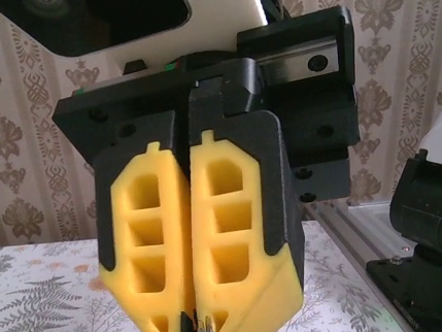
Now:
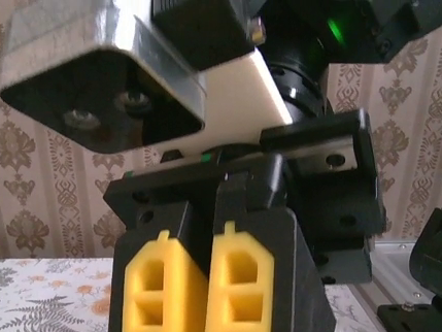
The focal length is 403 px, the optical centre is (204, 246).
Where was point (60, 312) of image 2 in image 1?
[58, 291]
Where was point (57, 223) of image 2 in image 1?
[51, 208]
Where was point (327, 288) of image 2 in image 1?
[317, 249]
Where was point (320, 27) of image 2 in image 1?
moved
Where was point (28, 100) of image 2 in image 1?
moved
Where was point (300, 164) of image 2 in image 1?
moved
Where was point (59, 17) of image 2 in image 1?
out of view
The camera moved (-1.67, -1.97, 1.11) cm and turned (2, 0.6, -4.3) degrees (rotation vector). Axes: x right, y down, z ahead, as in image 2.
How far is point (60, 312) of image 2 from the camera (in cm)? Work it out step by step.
Match in image 1: (58, 291)
Lens distortion: small
Without the rotation = (58, 291) rotated by (-2, -0.6, 4.3) degrees = (49, 294)
Disparity in y = 294 - 312 = -18 px
Pixels from centre = 294 - 246 = 48 px
Depth = (focal length * move down - pixels from centre * move ahead) / disparity = (403 * (-1.97) - 48 * 1.11) / (-18) = (-793.91 - 53.28) / (-18) = -847.19 / (-18) = 47.1 cm
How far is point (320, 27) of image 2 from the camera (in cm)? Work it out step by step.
Match in image 1: it moved, so can't triangulate
Depth ≈ 19.0 cm
